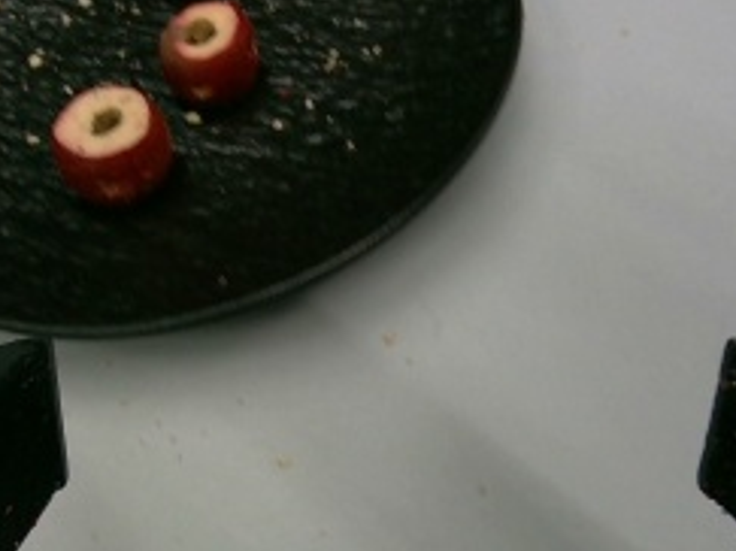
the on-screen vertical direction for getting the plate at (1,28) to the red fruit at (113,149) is down
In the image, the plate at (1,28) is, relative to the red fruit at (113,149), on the left.
